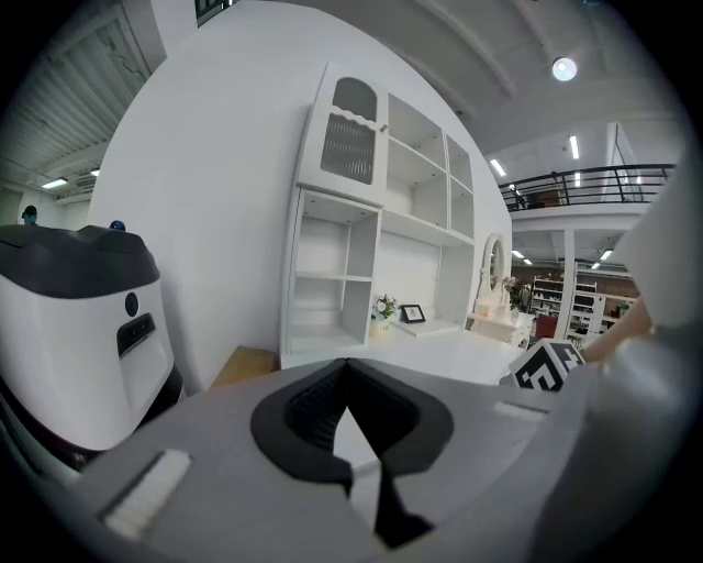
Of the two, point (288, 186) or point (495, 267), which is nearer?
point (288, 186)

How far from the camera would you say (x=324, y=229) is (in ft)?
2.37

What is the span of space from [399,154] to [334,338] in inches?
33.26

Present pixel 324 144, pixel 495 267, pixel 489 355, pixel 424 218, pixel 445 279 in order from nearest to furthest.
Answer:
1. pixel 324 144
2. pixel 489 355
3. pixel 424 218
4. pixel 445 279
5. pixel 495 267

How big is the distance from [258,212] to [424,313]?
108.4 centimetres

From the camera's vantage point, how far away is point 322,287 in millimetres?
743

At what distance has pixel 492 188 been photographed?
1501 mm

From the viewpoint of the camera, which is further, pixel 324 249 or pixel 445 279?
pixel 445 279

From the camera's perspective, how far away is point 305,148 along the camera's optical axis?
1.342 feet

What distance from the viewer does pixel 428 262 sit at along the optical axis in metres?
1.02

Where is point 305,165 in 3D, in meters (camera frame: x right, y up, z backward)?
(-0.121, 0.328, -0.417)

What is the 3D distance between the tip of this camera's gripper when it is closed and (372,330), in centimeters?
61.3

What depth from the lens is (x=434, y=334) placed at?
0.76 meters

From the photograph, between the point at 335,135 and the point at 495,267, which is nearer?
the point at 335,135

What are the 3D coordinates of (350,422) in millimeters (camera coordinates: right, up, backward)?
(6, -265, -249)

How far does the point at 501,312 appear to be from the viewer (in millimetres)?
1303

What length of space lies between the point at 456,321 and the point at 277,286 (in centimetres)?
104.4

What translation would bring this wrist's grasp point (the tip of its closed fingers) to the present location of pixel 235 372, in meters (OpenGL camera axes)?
(-0.365, -0.244, -0.318)

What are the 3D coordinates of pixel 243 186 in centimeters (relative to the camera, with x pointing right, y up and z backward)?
(-43.3, 38.5, -56.8)

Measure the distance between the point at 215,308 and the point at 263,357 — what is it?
0.938 feet

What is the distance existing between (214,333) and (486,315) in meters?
1.97

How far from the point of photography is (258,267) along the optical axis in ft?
2.07

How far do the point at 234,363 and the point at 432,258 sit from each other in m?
1.19

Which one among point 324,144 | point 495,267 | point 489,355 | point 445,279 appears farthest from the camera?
point 495,267

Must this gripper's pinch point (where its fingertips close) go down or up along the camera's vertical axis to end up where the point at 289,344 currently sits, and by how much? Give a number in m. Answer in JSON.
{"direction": "down", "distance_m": 0.147}

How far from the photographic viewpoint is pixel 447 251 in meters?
1.01

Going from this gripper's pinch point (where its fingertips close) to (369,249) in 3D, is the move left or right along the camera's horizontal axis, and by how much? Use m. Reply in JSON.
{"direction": "right", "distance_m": 0.070}
